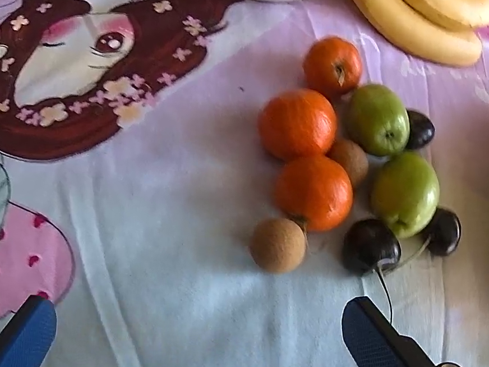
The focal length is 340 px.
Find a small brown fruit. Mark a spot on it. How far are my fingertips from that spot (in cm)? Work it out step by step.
Where the fingertips would meet: at (195, 291), depth ≈ 13.1 cm
Small brown fruit: at (277, 247), depth ≈ 14.3 cm
Forward = object depth - fingertip depth = 14.3 - 13.1 = 1.2 cm
Right of the fingertips ≈ 3.5 cm
Down from the fingertips ≈ -1.5 cm
Straight-line distance = √(forward² + right² + down²) = √(1.2² + 3.5² + (-1.5)²) = 4.0 cm
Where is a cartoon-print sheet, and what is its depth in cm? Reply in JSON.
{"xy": [50, 49], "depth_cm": 20.7}
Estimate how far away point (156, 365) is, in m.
0.141
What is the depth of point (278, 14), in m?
0.225
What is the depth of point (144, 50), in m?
0.208
